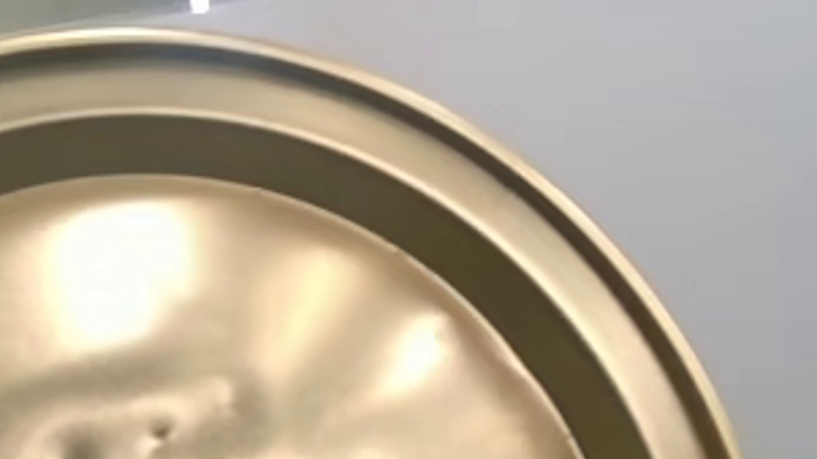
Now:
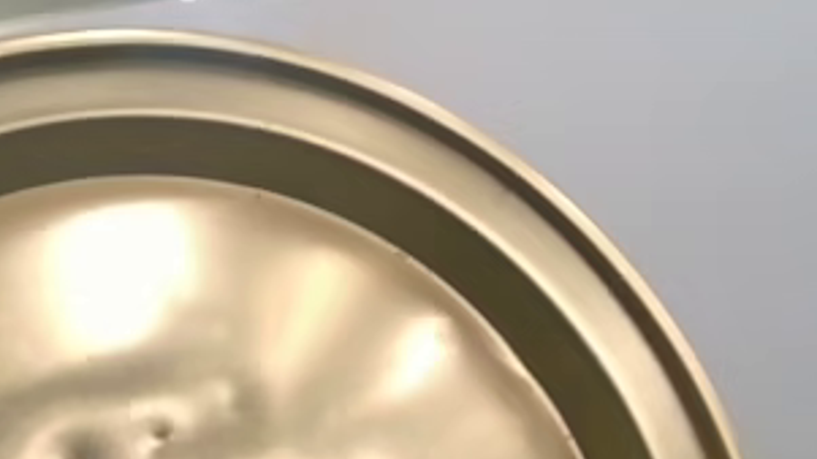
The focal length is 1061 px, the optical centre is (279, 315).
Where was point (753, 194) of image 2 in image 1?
[763, 204]
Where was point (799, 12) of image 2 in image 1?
[809, 22]
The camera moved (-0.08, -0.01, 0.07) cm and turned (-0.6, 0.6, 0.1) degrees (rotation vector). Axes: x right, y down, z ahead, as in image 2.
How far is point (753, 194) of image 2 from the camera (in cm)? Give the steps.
Match in image 1: (763, 204)
Lens distortion: small
Without the rotation = (763, 204) rotated by (0.6, -0.6, -0.1) degrees = (750, 192)
Disparity in x = 750 - 753 = -3 px, too small to triangulate
Estimated depth ≈ 37.6 cm
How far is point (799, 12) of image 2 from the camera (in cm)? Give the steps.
Match in image 1: (809, 22)
Lens distortion: small
Without the rotation = (809, 22) rotated by (0.6, -0.6, -0.1) degrees = (796, 11)
Disparity in x = 796 - 799 = -3 px, too small to triangulate
Estimated depth ≈ 40.0 cm
